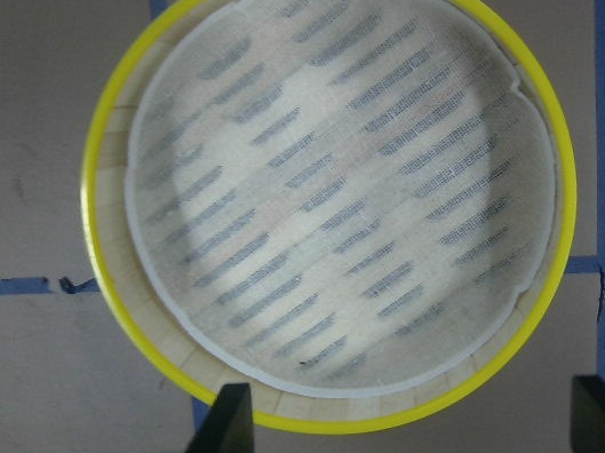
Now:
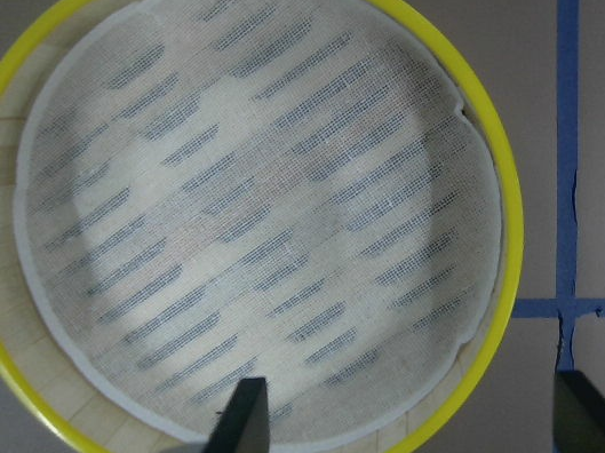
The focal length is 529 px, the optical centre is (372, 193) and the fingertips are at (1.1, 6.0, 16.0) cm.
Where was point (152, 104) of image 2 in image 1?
[241, 92]
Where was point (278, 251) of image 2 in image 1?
[353, 217]
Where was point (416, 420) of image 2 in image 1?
[483, 359]
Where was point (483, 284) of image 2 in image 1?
[538, 240]
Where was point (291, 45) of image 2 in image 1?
[363, 35]
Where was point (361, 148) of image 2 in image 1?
[426, 124]
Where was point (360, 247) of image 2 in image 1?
[426, 212]
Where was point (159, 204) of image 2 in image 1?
[248, 179]
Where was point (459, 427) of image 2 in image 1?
[521, 364]
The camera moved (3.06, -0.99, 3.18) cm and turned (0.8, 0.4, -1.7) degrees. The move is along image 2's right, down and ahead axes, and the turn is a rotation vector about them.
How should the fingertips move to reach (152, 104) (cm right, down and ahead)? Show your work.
In image 1: (241, 92)
Lens distortion: small
With the camera's turn undone = (241, 92) rotated by (-0.8, -0.4, 1.7) degrees = (240, 96)
Disparity in x = 240 - 152 = 88 px
Pixels from centre = 240 - 372 = -132 px
Depth = (focal length * move right - pixels from centre * move ahead) / disparity = (529 * 3.06 - (-132) * 3.18) / 88 = (1618.74 - (-419.76)) / 88 = 2038.5 / 88 = 23.2 cm
Right of the camera = (x - centre x) * depth / focal length = (152 - 372) * 23.2 / 529 = -9.6 cm
Down from the camera = (y - centre y) * depth / focal length = (104 - 193) * 23.2 / 529 = -3.9 cm
From the fingertips = (right, down, depth) - fingertips = (-9.6, -3.9, 23.2) - (1.1, 6.0, 16.0) = (-10.7, -9.9, 7.2) cm
Would the fingertips close on that exact spot? no
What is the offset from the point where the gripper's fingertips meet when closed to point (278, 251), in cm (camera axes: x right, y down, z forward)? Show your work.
In image 1: (353, 217)
Lens distortion: small
With the camera's turn undone = (353, 217) rotated by (-0.8, -0.4, 1.7) degrees = (348, 224)
Disparity in x = 348 - 278 = 70 px
Pixels from centre = 348 - 372 = -24 px
Depth = (focal length * move right - pixels from centre * move ahead) / disparity = (529 * 3.06 - (-24) * 3.18) / 70 = (1618.74 - (-76.32)) / 70 = 1695.06 / 70 = 24.2 cm
Right of the camera = (x - centre x) * depth / focal length = (278 - 372) * 24.2 / 529 = -4.3 cm
Down from the camera = (y - centre y) * depth / focal length = (251 - 193) * 24.2 / 529 = 2.7 cm
From the fingertips = (right, down, depth) - fingertips = (-4.3, 2.7, 24.2) - (1.1, 6.0, 16.0) = (-5.4, -3.3, 8.2) cm
Would the fingertips close on that exact spot? no
